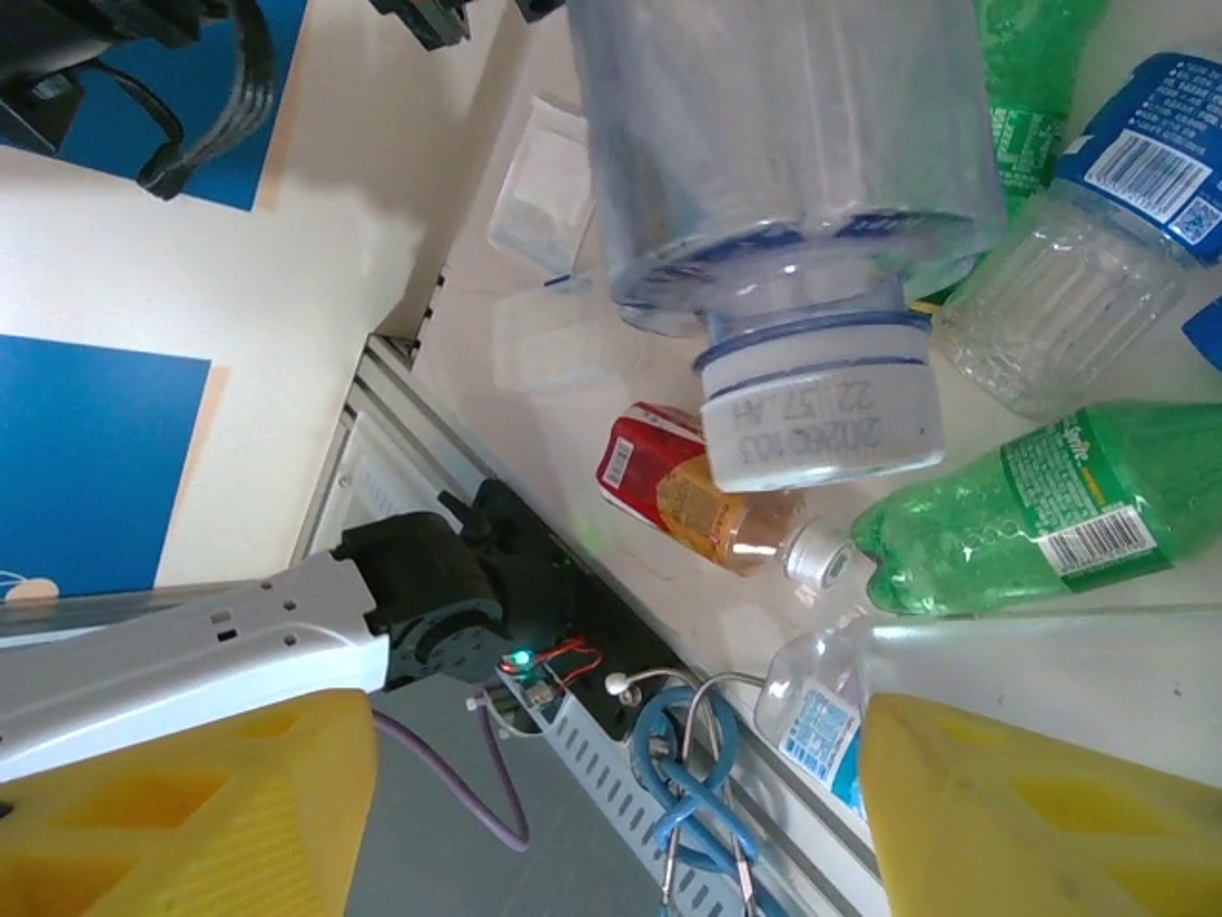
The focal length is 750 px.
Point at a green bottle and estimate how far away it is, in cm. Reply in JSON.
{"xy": [1100, 497], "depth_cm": 24.8}
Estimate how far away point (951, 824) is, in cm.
6.9
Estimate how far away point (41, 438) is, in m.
0.537
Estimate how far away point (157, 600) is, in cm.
65.2
